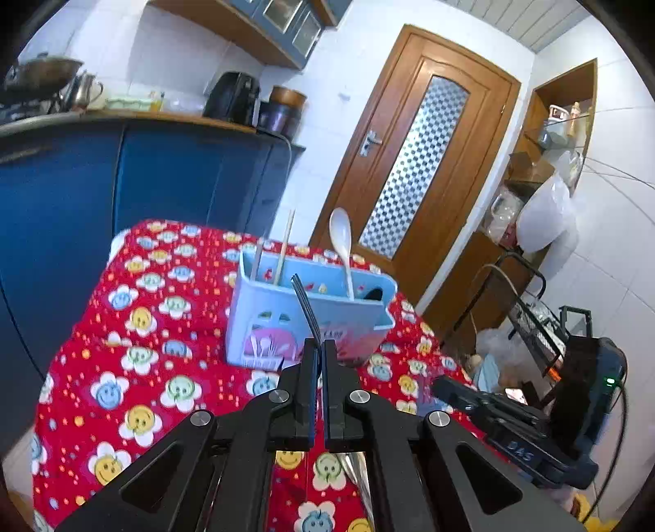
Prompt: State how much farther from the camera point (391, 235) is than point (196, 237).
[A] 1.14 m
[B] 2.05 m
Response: [A] 1.14 m

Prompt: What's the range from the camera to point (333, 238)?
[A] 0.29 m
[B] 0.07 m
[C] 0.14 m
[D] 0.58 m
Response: [A] 0.29 m

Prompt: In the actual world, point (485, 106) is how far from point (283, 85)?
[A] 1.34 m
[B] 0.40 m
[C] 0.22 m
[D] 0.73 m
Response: [A] 1.34 m

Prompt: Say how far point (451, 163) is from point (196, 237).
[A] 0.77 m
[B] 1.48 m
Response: [B] 1.48 m

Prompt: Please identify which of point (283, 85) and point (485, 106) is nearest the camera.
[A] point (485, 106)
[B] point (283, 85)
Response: [A] point (485, 106)

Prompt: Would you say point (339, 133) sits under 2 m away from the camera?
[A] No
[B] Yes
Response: [B] Yes

